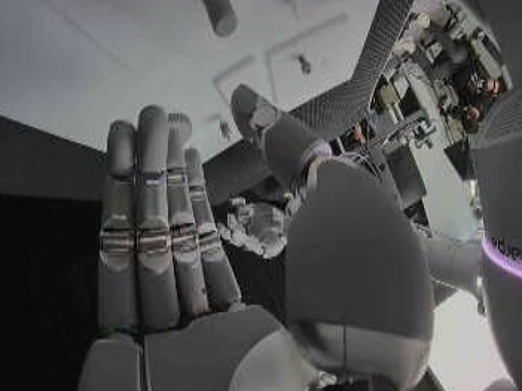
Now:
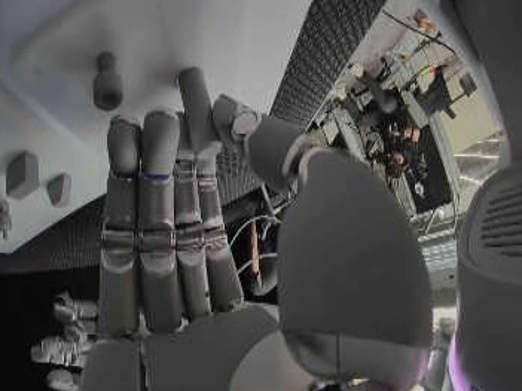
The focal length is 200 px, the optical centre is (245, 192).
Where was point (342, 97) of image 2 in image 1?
[412, 50]
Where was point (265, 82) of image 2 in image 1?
[352, 58]
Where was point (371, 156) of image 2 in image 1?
[445, 112]
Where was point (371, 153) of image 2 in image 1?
[444, 109]
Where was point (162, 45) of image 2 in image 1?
[316, 49]
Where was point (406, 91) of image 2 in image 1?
[475, 39]
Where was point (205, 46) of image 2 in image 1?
[330, 47]
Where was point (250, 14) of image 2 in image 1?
[347, 32]
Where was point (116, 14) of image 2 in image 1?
[306, 40]
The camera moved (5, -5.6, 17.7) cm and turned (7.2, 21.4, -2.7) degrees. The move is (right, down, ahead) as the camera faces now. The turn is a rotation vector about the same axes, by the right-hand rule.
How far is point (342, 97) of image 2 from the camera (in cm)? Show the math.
In image 1: (412, 50)
Lens distortion: too large to triangulate
Depth by eye ~ 189.9 cm
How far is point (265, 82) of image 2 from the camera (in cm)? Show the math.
In image 1: (352, 58)
Lens distortion: too large to triangulate
Depth by eye ~ 16.6 cm
